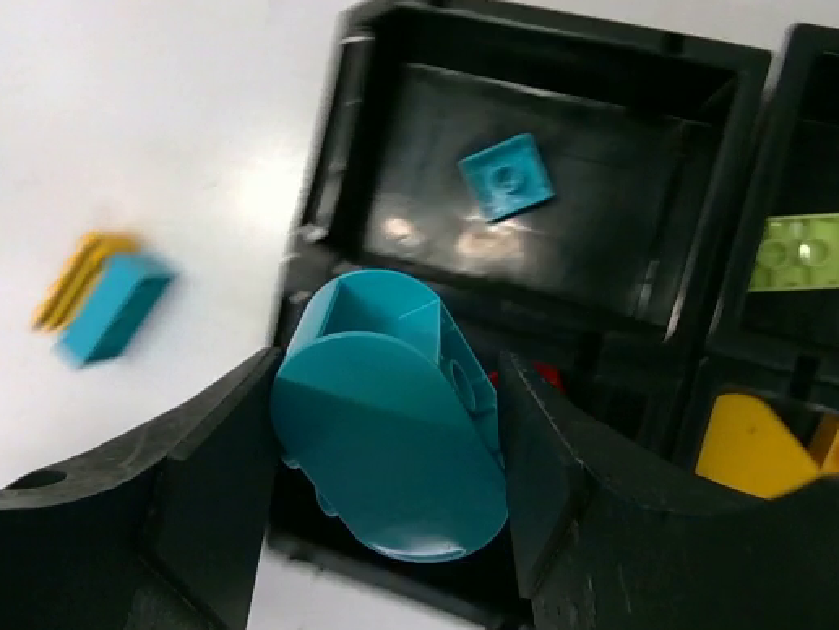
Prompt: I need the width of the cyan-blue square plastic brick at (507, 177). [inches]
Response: 1.4 in

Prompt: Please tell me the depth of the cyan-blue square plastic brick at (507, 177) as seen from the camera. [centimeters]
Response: 30.1 cm

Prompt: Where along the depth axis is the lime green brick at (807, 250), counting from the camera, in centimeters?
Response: 27.2 cm

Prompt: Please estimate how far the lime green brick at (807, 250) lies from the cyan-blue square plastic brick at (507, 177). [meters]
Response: 0.134 m

